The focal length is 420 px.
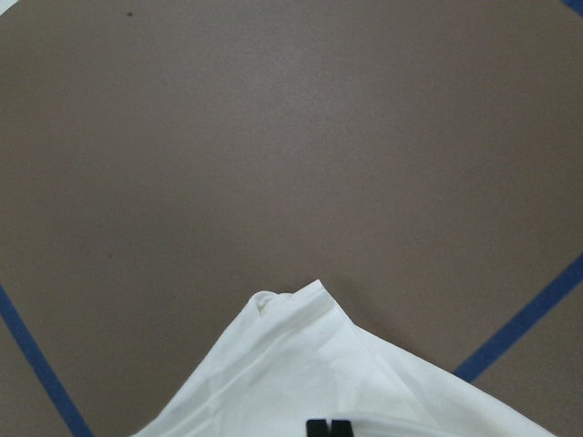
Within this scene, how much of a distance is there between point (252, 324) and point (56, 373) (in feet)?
0.405

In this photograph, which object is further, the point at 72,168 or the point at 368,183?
the point at 72,168

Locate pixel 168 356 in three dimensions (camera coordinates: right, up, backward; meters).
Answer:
(-0.072, -0.081, -0.244)

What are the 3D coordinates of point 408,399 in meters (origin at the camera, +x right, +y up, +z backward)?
(0.059, -0.093, -0.215)

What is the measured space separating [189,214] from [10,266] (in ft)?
0.405

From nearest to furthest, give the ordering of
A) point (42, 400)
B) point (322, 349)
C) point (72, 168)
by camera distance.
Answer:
1. point (322, 349)
2. point (42, 400)
3. point (72, 168)

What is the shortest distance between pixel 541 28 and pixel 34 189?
13.49 inches

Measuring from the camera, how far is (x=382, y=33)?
0.896 ft

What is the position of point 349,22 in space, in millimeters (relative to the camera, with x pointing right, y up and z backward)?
(37, 129, -278)

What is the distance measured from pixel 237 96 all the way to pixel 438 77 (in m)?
0.128

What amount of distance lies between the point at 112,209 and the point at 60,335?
8.2cm

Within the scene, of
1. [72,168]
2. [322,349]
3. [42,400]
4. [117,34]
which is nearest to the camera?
[322,349]

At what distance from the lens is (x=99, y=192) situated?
275 millimetres

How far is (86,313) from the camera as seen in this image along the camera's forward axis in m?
0.257

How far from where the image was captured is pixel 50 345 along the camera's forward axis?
0.256m

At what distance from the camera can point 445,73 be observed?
0.857 feet

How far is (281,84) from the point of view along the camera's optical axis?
0.901 feet

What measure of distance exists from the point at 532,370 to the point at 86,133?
0.305 metres

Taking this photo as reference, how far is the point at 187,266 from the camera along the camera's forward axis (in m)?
0.254

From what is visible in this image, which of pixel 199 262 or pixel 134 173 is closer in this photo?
pixel 199 262

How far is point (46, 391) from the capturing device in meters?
0.249

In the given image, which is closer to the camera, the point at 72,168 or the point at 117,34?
the point at 72,168

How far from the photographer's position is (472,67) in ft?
0.852
